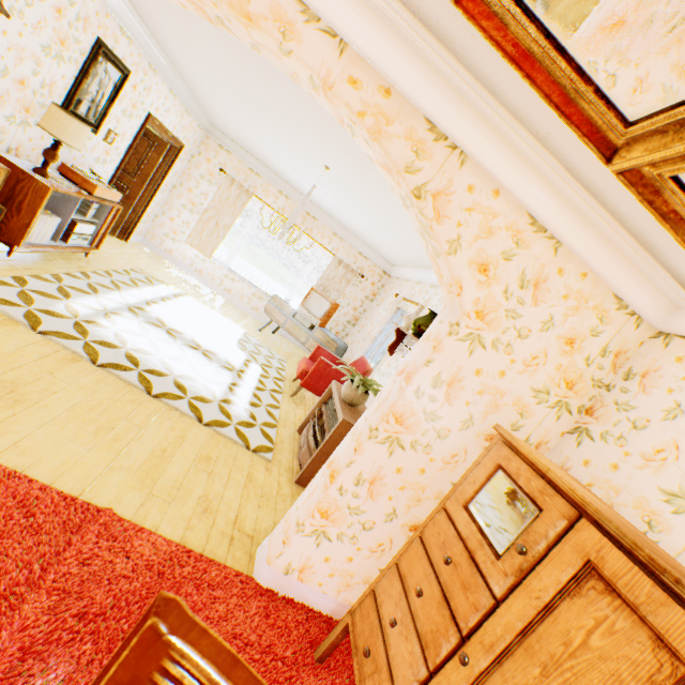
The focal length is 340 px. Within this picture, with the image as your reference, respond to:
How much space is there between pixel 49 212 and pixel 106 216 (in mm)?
980

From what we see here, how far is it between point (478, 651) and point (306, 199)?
4.86 meters

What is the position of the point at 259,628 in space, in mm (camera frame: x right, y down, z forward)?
(-510, 1762, 2107)

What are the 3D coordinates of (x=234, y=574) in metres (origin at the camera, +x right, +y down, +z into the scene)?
(-0.73, 1.56, 2.31)

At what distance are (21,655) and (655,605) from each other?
2.32 m

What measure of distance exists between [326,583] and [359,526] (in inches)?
20.4

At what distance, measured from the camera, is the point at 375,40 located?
1.64 metres

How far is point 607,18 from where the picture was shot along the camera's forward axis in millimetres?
1096

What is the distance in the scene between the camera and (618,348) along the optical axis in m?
2.24

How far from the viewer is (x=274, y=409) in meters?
4.88

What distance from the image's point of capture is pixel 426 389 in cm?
216

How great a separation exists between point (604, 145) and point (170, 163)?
314 inches

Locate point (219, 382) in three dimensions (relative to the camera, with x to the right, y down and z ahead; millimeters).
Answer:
(-1623, 531, 4535)

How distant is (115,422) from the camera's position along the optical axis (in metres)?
2.84

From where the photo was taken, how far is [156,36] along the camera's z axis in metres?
4.53

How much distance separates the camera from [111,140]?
525 centimetres

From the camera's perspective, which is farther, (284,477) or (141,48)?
(141,48)

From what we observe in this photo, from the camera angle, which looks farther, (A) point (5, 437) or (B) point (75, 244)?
(B) point (75, 244)

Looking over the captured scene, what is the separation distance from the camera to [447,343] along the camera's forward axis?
6.91 ft

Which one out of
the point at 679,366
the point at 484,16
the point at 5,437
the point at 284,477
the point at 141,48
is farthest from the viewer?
the point at 141,48

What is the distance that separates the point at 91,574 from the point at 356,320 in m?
7.82

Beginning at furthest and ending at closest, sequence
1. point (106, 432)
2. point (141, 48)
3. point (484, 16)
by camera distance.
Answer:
point (141, 48) > point (106, 432) > point (484, 16)

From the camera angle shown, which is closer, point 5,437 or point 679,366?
point 679,366
